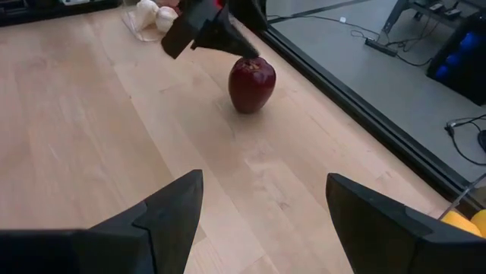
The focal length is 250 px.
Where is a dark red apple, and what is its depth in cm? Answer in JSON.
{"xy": [252, 75], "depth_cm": 34.0}
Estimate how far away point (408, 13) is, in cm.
259.1
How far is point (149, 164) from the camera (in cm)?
32.5
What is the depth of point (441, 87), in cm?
193.5
